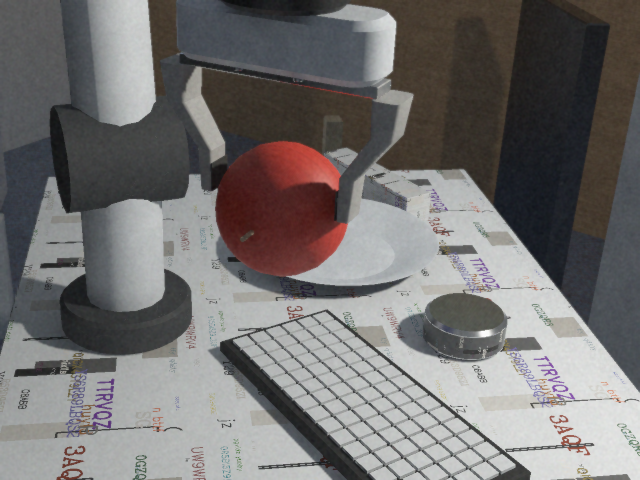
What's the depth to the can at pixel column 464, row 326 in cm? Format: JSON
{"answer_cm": 91.5}
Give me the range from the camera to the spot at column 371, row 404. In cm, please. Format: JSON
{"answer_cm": 82.3}
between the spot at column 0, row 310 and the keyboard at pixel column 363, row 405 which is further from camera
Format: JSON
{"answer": "spot at column 0, row 310"}
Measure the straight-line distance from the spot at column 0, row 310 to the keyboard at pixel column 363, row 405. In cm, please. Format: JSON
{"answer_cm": 197.3}
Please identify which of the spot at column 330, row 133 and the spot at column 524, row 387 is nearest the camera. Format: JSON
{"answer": "spot at column 524, row 387"}
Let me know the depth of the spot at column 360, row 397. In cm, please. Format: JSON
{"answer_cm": 83.5}
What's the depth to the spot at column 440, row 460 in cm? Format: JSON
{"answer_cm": 76.0}
